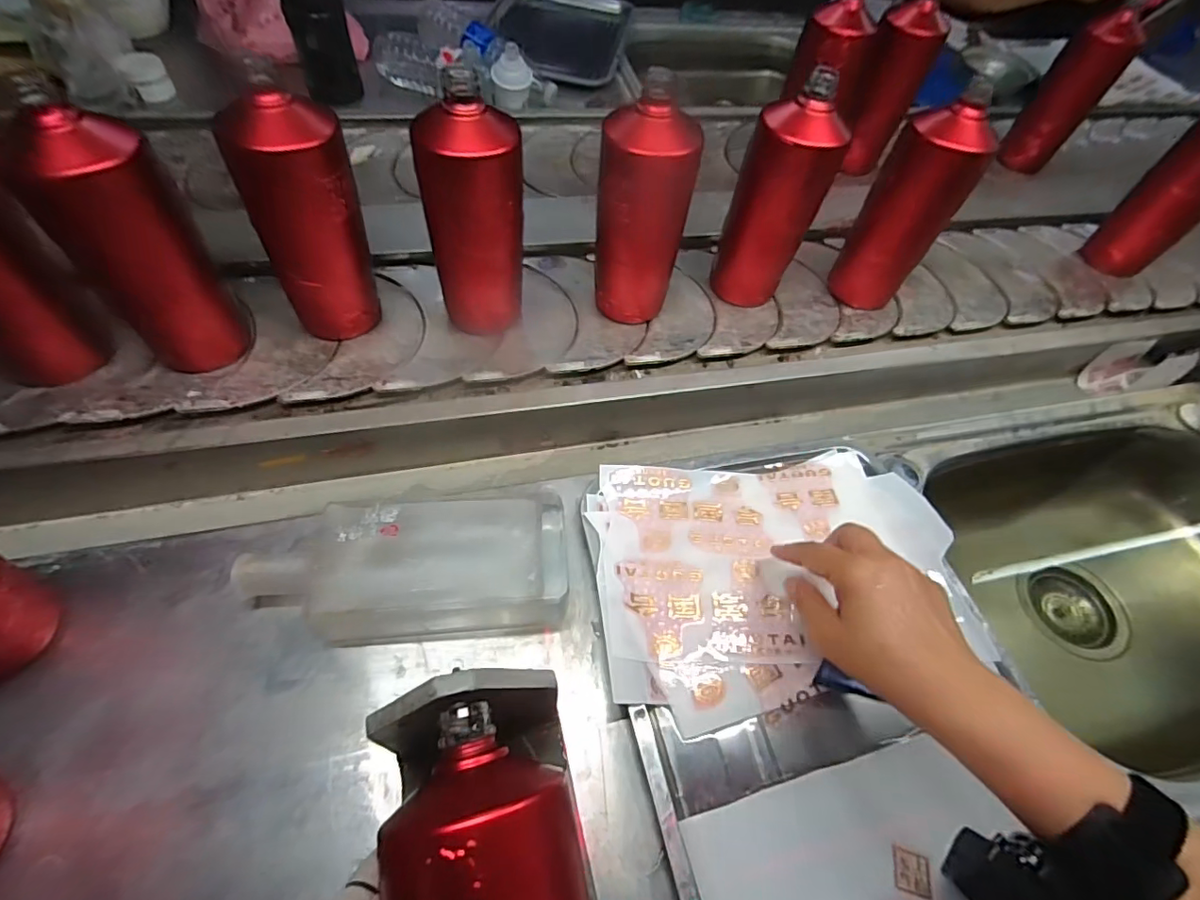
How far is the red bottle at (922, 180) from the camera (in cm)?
54.6
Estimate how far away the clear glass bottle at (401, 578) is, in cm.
38.3
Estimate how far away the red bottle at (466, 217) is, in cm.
46.3
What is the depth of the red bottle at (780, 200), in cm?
53.0
